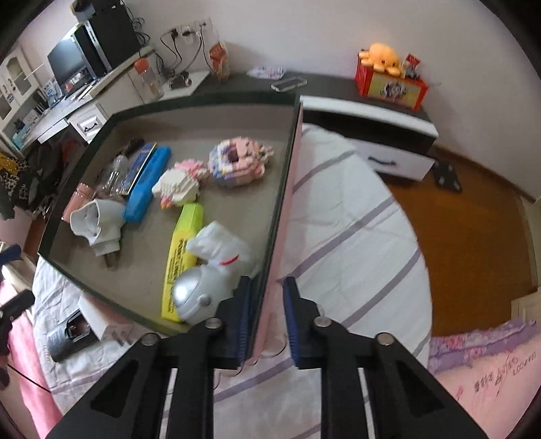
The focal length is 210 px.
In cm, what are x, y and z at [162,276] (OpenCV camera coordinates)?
(-9.6, 5.0, 16.5)

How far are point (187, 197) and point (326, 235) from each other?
0.126 m

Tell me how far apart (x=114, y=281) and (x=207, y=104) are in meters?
0.222

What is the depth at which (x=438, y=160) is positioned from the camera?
1066 millimetres

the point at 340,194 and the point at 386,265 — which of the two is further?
the point at 340,194

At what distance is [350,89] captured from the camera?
81.0 centimetres

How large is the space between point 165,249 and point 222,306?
11.6 cm

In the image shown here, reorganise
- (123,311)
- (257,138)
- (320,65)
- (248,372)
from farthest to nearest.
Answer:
(320,65)
(257,138)
(248,372)
(123,311)

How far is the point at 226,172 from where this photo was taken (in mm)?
182

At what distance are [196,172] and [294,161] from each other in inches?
3.65

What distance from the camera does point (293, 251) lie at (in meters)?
0.168

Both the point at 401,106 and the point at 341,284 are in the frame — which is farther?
the point at 401,106

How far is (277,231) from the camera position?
0.130 m

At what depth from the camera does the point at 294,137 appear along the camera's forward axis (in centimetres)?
15.9

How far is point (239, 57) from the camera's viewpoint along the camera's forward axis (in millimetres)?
861

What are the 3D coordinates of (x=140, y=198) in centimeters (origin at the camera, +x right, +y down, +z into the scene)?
(-13.4, -2.3, 18.7)

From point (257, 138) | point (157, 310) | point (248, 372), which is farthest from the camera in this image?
point (257, 138)

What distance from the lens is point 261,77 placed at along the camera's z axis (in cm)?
87.7

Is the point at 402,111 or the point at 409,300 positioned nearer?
the point at 409,300

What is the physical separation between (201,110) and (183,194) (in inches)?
4.65

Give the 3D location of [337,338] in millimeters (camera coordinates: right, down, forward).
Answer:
(25, 44, 66)

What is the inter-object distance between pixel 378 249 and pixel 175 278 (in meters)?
0.171

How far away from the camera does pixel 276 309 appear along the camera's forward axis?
0.490ft
